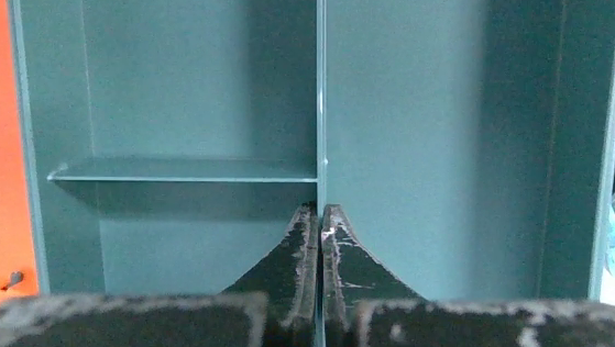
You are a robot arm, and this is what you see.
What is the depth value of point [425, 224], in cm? 17
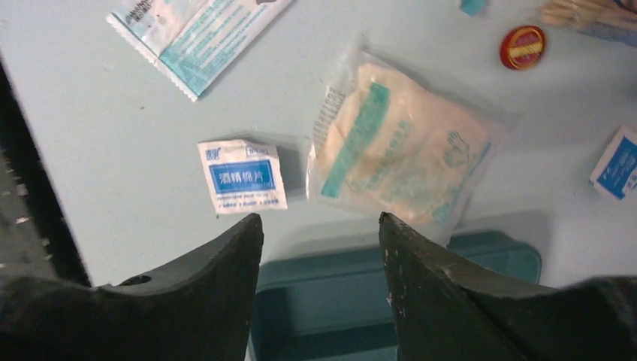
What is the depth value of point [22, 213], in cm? 20
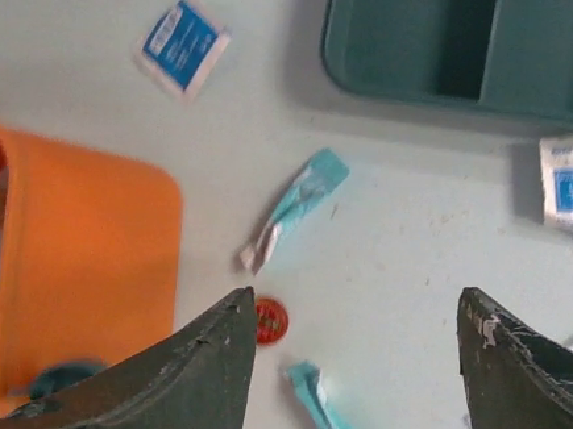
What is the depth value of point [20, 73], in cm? 35
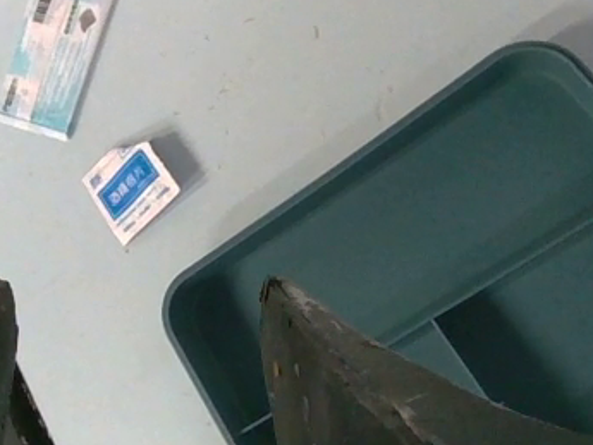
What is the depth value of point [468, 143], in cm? 36
